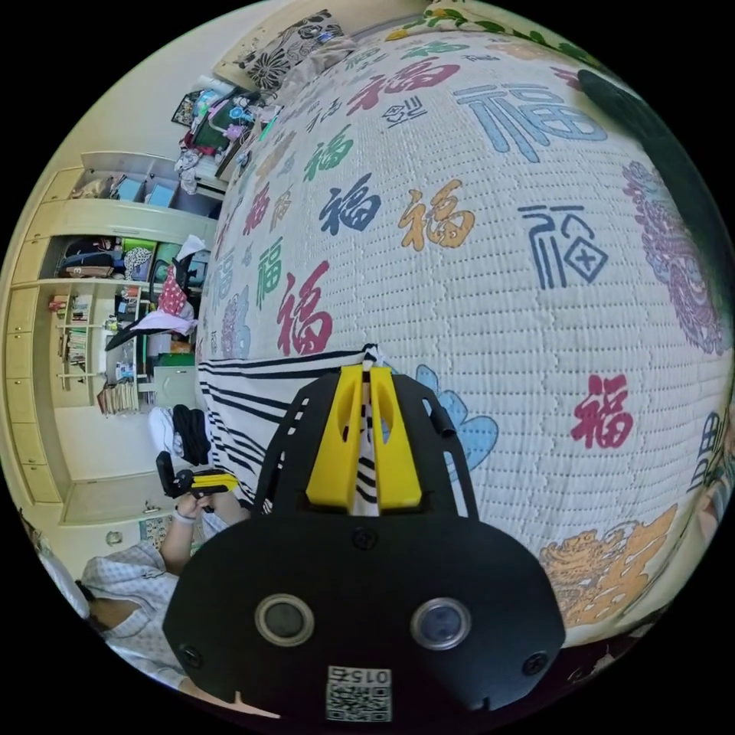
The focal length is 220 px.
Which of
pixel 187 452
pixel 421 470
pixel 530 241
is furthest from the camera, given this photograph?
pixel 187 452

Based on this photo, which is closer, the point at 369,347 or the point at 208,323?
the point at 369,347

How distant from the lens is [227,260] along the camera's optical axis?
470 mm

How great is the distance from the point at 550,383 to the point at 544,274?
0.071 meters

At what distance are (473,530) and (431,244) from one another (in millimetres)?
180

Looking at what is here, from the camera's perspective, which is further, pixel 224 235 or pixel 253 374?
pixel 224 235

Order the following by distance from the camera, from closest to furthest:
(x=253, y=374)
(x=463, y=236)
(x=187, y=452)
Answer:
(x=463, y=236)
(x=253, y=374)
(x=187, y=452)

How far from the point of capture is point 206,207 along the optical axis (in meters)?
1.541

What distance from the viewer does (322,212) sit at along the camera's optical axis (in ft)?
0.722

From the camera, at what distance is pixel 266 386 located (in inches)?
11.74

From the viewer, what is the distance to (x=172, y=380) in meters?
1.644

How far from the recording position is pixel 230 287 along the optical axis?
43.4cm

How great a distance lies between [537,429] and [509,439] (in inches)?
0.80

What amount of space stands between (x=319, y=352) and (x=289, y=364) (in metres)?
0.061

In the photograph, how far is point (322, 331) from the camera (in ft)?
0.722

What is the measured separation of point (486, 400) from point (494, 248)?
107mm

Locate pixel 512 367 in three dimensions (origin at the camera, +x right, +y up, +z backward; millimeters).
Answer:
(97, 3, -122)

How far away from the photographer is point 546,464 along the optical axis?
0.106 m

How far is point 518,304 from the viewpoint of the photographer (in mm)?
116

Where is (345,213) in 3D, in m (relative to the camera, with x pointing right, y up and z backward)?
(-0.021, 0.174, -0.198)

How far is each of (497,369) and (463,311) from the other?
0.046 m

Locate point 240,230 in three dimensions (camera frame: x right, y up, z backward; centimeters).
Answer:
(-31.6, 36.4, -42.4)
